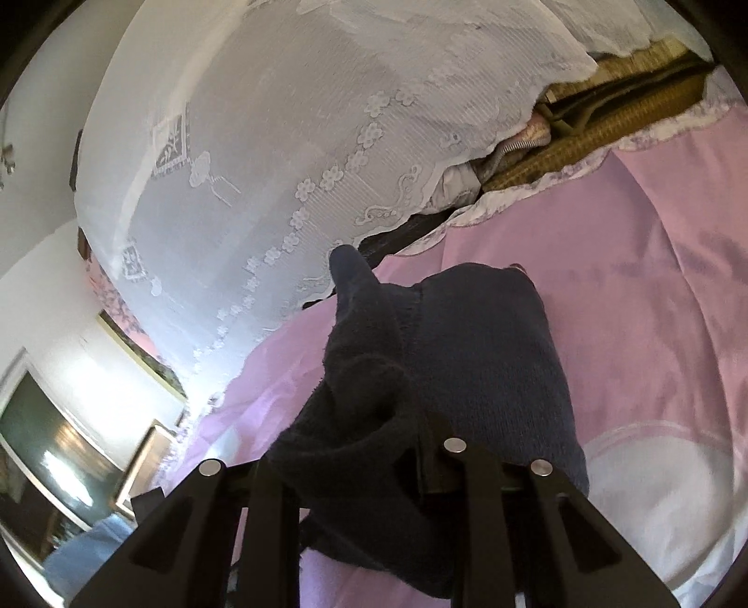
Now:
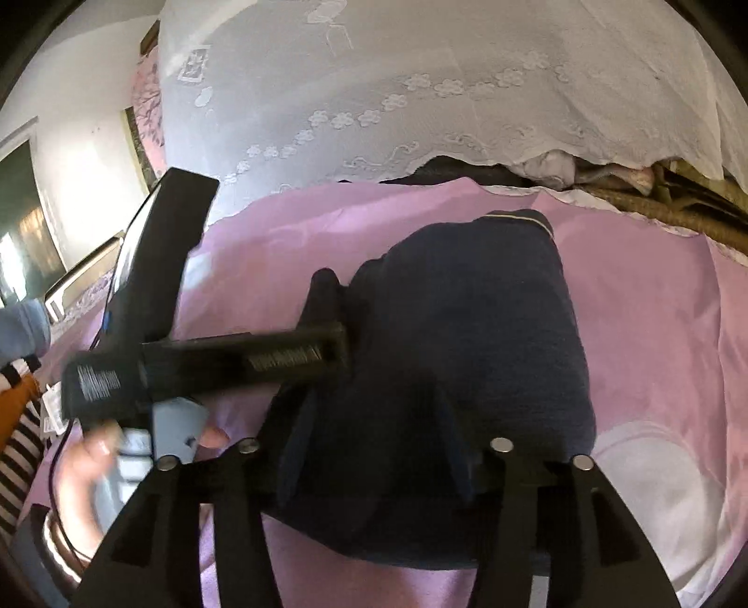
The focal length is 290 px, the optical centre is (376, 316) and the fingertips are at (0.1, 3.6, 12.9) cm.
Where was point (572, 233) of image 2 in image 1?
[495, 251]
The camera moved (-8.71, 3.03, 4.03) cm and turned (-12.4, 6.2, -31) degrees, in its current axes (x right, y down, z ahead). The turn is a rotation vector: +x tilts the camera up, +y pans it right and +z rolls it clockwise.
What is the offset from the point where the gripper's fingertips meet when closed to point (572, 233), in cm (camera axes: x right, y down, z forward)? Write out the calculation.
Same point in image 1: (495, 251)
Lens distortion: too large to triangulate
Depth ~ 24.3 cm
Right of the camera ~ 20.6 cm
Down from the camera ~ -8.7 cm
Offset = (right, down, depth) - fingertips = (20.6, -8.7, 24.3) - (0.1, 3.6, 12.9) = (20.5, -12.3, 11.4) cm
Is that point where the fingertips would close? no
